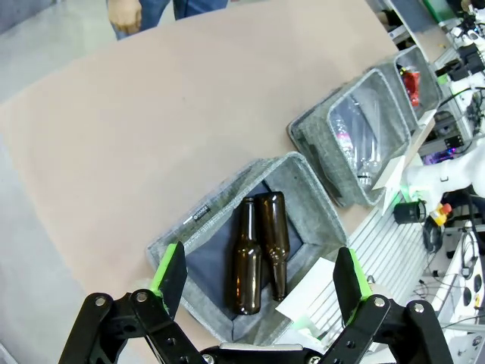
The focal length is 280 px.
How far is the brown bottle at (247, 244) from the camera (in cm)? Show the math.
Physical size ≈ 20.3 cm
Edge pixels: (246, 314), (249, 198)
Apparent size = √((249 - 246)² + (314 - 198)²) = 116 px
Distance from the camera = focal length × physical size / apparent size = 280 × 20.3 / 116 = 49.0 cm
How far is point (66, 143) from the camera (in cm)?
38.6
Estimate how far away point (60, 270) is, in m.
1.026
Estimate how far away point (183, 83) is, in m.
0.485
